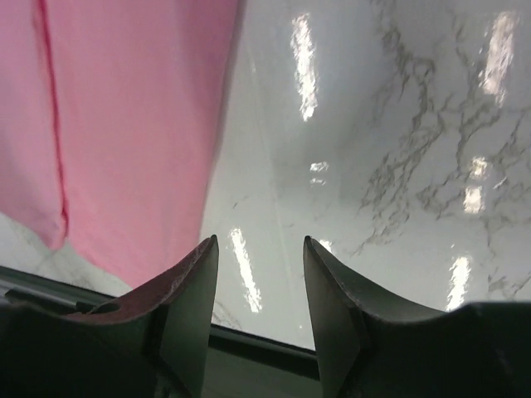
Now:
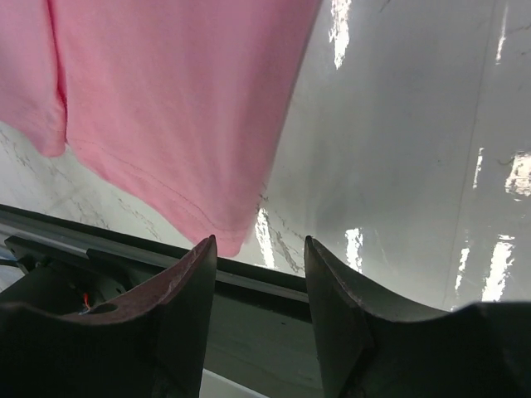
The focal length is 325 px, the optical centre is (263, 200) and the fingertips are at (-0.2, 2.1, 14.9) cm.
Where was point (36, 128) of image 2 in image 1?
[46, 231]
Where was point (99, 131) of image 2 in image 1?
[90, 237]
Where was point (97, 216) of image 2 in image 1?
[86, 283]
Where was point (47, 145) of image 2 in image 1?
[53, 242]
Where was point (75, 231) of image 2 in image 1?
[66, 286]
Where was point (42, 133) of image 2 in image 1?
[50, 234]
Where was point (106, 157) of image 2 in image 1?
[94, 252]
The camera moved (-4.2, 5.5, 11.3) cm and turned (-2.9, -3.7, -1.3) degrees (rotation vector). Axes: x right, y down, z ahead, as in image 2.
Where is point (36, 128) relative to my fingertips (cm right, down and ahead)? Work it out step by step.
Same point in image 1: (46, 231)
Lens distortion: small
Without the rotation = (46, 231) rotated by (2.9, 3.7, 1.3) degrees = (75, 209)
Parallax in y = 209 - 128 = 81 px
Pixels from centre = 209 - 200 = 9 px
Depth = (focal length · move down - pixels from centre · move ahead) / parallax = (325 · 5.5 - 9 · 11.3) / 81 = (1787.5 - 101.7) / 81 = 1685.8 / 81 = 20.8 cm
Right of the camera ≈ -14.7 cm
Down from the camera ≈ -4.7 cm
From the fingertips = (right, down, depth) - fingertips = (-14.7, -4.7, 20.8) - (-0.2, 2.1, 14.9) = (-14.5, -6.8, 5.9) cm
Between the fingers? no
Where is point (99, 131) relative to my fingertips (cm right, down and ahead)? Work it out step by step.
Same point in image 1: (90, 237)
Lens distortion: small
Without the rotation = (90, 237) rotated by (2.9, 3.7, 1.3) degrees = (116, 216)
Parallax in y = 216 - 131 = 85 px
Pixels from centre = 216 - 200 = 16 px
Depth = (focal length · move down - pixels from centre · move ahead) / parallax = (325 · 5.5 - 16 · 11.3) / 85 = (1787.5 - 180.8) / 85 = 1606.7 / 85 = 18.9 cm
Right of the camera ≈ -9.7 cm
Down from the camera ≈ -4.0 cm
From the fingertips = (right, down, depth) - fingertips = (-9.7, -4.0, 18.9) - (-0.2, 2.1, 14.9) = (-9.5, -6.1, 4.0) cm
Between the fingers? no
